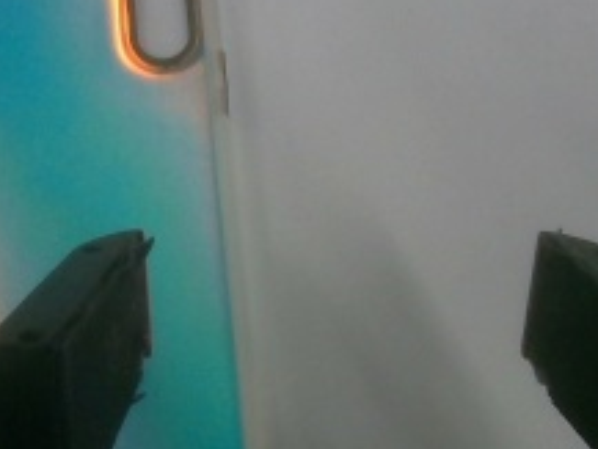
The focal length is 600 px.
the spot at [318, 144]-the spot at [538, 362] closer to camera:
the spot at [538, 362]
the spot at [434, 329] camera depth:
14 cm
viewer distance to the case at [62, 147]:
14 cm
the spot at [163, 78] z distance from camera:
15 cm
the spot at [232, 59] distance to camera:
15 cm
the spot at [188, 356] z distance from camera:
14 cm
